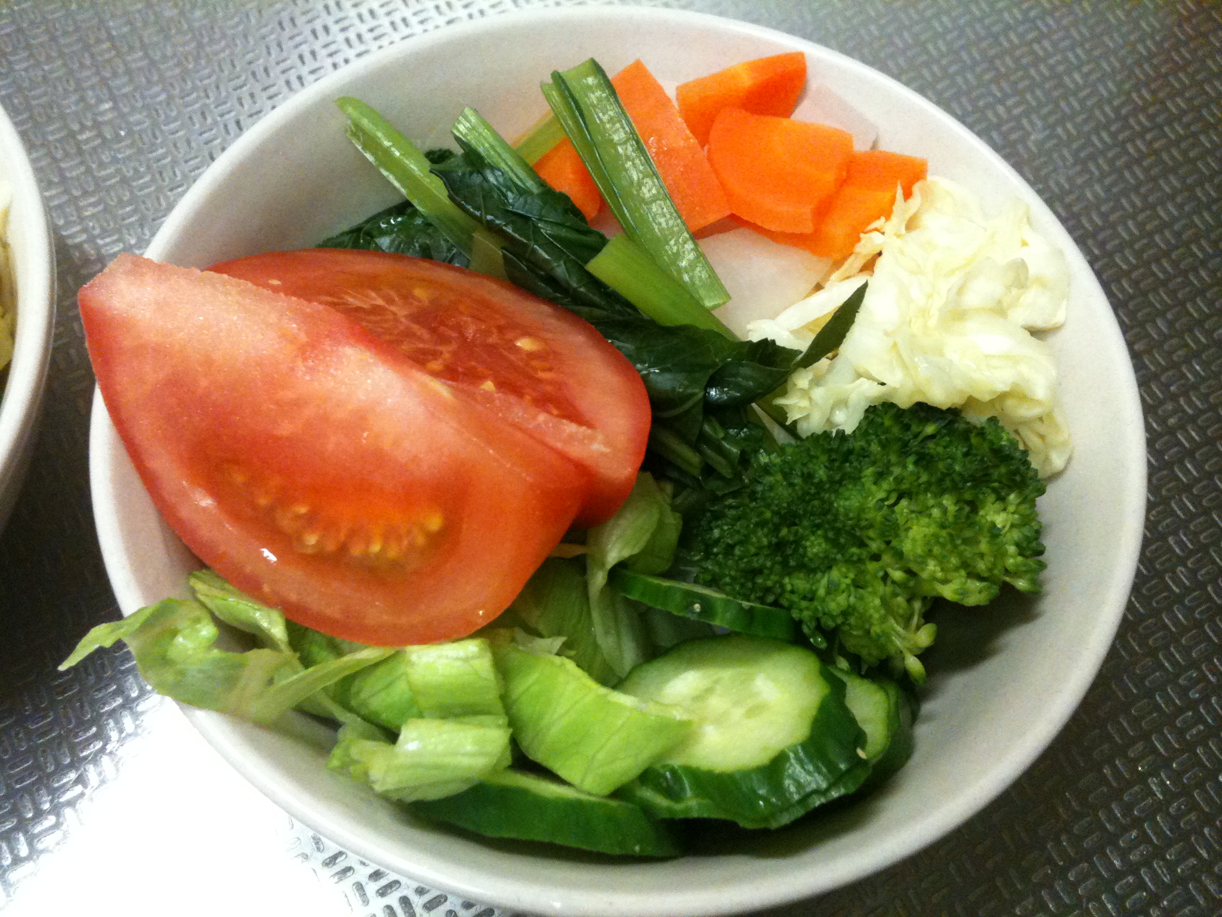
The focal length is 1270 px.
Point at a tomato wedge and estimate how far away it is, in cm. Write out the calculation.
Pixel: (321, 456)
Endpoints: (80, 298), (523, 581)
Span in the image = sqrt((523 - 80)^2 + (581 - 298)^2) = 526 px
Physical span: about 6.8 cm
Distance from the camera = focal length * physical span / span in the image = 1270 * 6.8 / 526 = 16.4 cm
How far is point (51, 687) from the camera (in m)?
0.202
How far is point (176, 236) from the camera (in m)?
0.181
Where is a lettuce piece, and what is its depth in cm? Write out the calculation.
Pixel: (216, 669)
Endpoints: (89, 632), (388, 654)
Span in the image = sqrt((388 - 89)^2 + (654 - 632)^2) = 300 px
Physical span: about 3.8 cm
Distance from the camera = focal length * physical span / span in the image = 1270 * 3.8 / 300 = 16.1 cm
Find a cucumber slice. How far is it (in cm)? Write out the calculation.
Pixel: (551, 817)
Endpoints: (412, 805), (673, 839)
Span in the image = sqrt((673 - 412)^2 + (839 - 805)^2) = 263 px
Physical span: about 3.3 cm
Distance from the camera = focal length * physical span / span in the image = 1270 * 3.3 / 263 = 15.9 cm
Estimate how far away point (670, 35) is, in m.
0.206
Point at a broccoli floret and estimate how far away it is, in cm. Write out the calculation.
Pixel: (878, 528)
Endpoints: (690, 557), (1041, 492)
Span in the image = sqrt((1041 - 690)^2 + (557 - 492)^2) = 357 px
Physical span: about 4.9 cm
Distance from the camera = focal length * physical span / span in the image = 1270 * 4.9 / 357 = 17.4 cm
